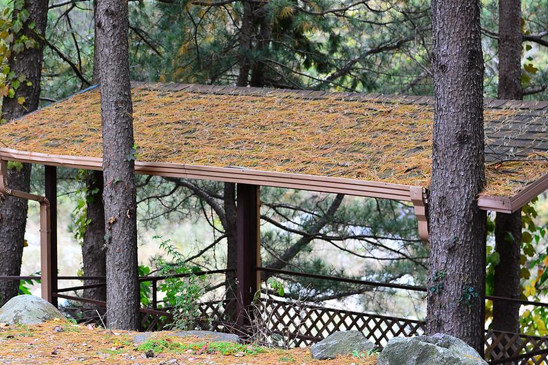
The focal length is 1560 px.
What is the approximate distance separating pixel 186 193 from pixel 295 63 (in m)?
3.52

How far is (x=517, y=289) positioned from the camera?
70.3ft

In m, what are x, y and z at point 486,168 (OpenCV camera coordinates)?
(1.83, -0.12, 13.46)

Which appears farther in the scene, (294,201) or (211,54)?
(294,201)

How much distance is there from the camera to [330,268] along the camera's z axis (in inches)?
1065

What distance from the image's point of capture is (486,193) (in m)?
12.6

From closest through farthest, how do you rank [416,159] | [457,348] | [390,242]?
[457,348] → [416,159] → [390,242]

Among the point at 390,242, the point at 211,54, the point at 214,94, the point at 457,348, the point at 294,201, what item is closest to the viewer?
the point at 457,348

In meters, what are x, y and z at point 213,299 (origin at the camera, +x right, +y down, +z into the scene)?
(-1.13, 2.16, 28.84)

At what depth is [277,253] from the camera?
91.5 ft

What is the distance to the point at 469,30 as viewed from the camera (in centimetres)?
1305

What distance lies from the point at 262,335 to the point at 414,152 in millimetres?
2272

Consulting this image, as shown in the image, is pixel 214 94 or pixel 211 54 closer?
pixel 214 94

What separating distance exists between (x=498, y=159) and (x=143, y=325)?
7.95 m

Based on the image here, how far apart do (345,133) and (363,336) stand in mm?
3314

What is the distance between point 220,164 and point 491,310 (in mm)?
8274

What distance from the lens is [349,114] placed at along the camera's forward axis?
17085 mm

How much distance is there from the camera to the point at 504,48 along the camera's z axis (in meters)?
20.8

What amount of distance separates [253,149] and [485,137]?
2.44 metres

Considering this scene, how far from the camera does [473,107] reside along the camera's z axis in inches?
515

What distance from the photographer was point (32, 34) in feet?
70.4

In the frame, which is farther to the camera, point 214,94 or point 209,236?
point 209,236

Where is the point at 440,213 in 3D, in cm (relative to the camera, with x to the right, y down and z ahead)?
(139, 26, 1296)
